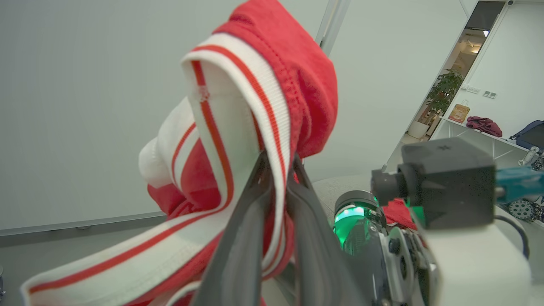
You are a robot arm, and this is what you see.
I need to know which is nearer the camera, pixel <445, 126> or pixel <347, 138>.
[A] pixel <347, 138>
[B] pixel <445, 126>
[A] pixel <347, 138>
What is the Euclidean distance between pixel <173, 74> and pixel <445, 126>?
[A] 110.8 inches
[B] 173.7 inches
[B] 173.7 inches
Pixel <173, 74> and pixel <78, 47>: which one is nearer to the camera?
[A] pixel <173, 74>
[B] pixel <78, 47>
[B] pixel <78, 47>
